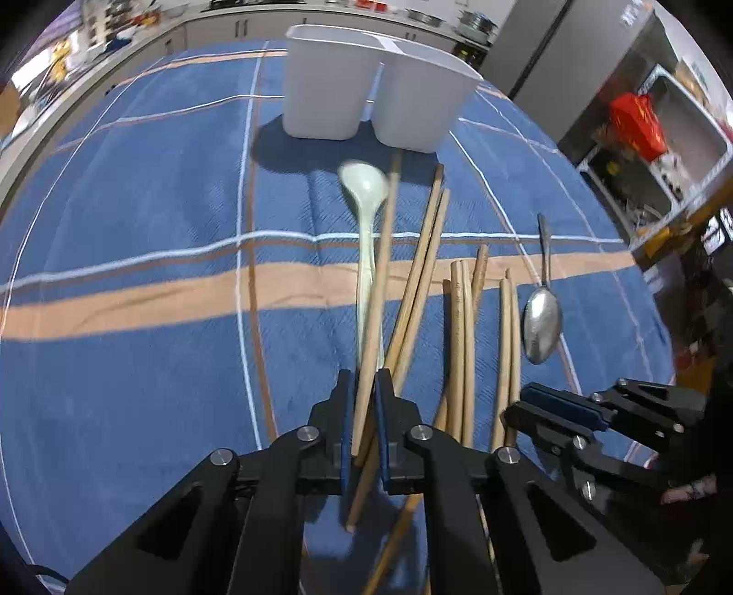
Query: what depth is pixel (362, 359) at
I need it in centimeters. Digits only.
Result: 13.4
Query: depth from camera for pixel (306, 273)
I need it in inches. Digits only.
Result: 6.0
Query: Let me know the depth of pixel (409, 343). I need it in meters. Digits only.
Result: 0.145
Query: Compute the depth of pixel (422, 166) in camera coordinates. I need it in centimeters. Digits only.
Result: 22.3
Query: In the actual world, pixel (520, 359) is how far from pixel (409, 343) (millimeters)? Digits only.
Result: 82
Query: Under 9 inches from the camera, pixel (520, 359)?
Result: Yes.
